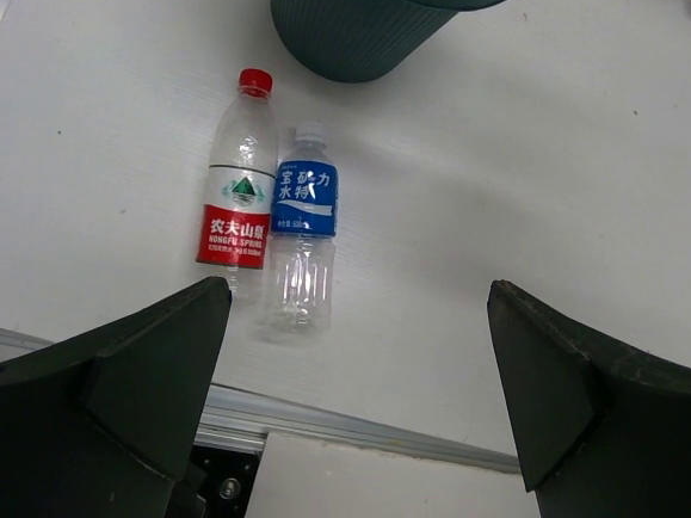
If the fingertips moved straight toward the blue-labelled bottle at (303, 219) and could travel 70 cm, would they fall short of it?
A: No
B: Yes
A
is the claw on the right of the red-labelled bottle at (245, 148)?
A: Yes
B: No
A
